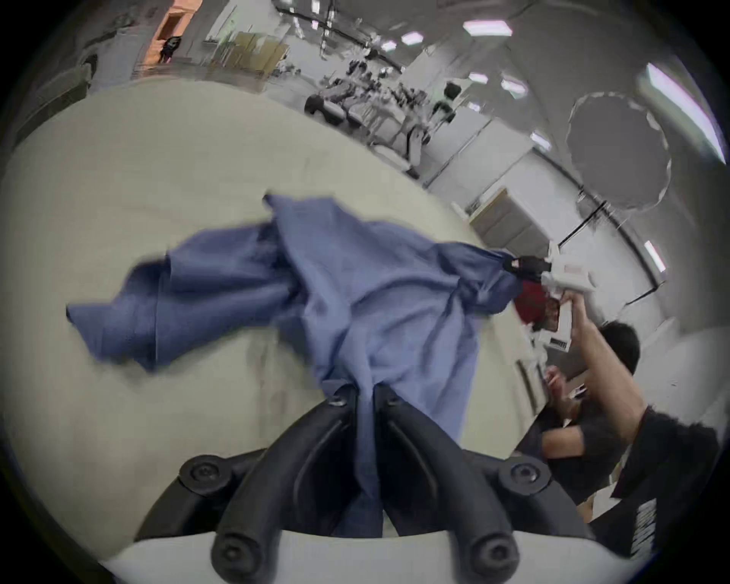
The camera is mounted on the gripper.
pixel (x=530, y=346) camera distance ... 681 mm
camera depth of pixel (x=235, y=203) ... 201 mm
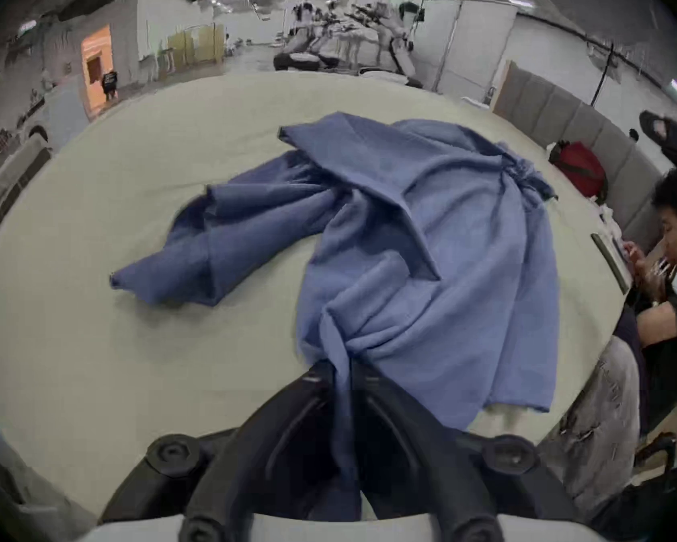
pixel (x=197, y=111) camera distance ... 324 mm
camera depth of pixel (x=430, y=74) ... 2397 mm
